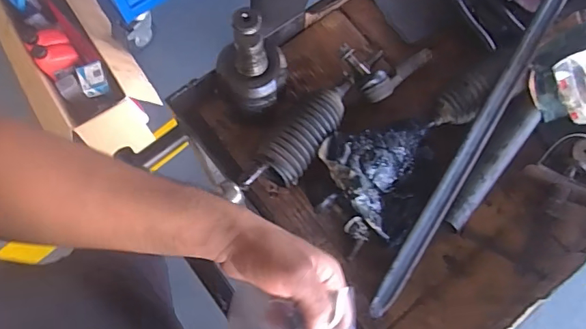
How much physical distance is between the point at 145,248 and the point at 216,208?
0.231 feet

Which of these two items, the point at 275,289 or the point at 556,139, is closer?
the point at 275,289

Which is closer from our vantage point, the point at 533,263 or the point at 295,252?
the point at 295,252

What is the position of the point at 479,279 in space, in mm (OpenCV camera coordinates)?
(221, 136, 530)

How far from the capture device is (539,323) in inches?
49.64

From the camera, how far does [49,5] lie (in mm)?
1493

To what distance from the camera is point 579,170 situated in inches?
21.85

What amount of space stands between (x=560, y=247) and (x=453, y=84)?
237mm

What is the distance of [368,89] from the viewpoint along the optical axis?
57.7cm

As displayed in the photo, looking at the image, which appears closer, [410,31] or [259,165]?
[259,165]

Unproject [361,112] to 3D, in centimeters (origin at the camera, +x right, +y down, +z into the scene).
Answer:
(9.4, -7.2, 61.5)

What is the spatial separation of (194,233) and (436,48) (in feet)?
1.525

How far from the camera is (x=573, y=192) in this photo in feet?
1.781

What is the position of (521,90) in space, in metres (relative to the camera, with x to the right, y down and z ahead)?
(0.290, -0.094, 0.568)

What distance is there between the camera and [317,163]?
53.2cm

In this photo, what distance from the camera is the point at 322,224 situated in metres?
0.554

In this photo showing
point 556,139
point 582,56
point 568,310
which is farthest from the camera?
point 568,310

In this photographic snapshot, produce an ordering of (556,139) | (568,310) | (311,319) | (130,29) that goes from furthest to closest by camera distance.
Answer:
(130,29)
(568,310)
(556,139)
(311,319)

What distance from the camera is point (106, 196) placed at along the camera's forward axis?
0.344 metres

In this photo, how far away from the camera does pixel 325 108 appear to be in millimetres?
539

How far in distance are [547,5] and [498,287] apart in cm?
35.6

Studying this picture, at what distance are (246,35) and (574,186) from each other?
0.423 meters

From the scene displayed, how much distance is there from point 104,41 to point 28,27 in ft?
0.936
